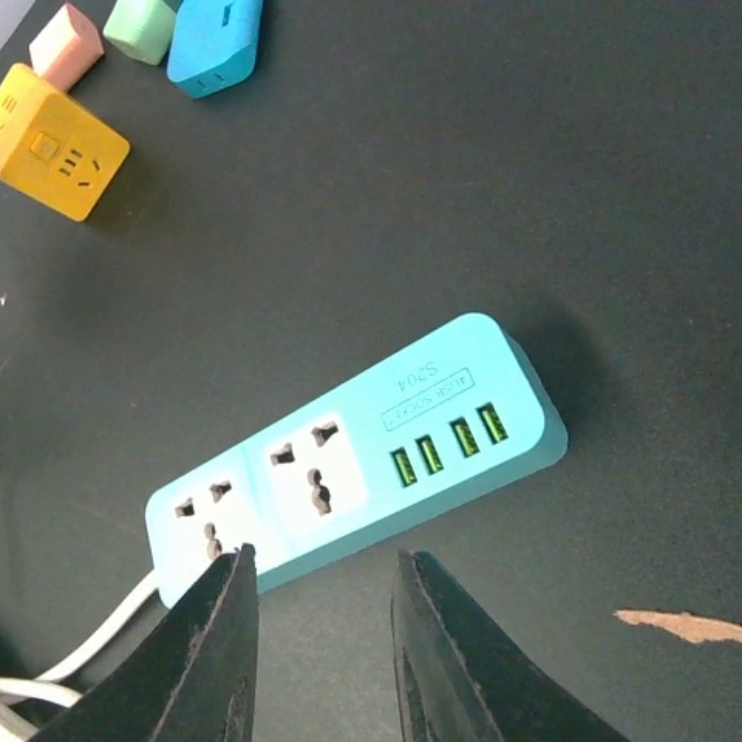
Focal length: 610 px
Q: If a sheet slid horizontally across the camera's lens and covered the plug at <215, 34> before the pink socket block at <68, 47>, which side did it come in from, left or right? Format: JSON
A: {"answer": "right"}
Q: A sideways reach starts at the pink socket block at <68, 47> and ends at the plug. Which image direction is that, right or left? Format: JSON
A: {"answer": "right"}
